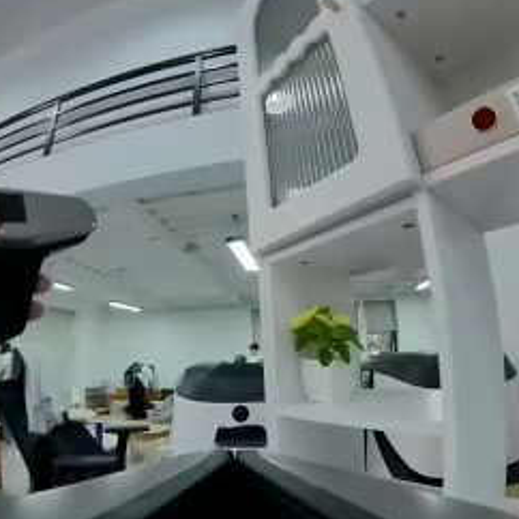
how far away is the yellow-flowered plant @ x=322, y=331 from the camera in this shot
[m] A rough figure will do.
Somewhere near 0.49 m.
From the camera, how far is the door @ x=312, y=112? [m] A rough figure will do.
The camera is 0.44 m from the door @ x=312, y=112.
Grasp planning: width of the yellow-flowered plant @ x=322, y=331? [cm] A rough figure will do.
I'd estimate 10 cm.
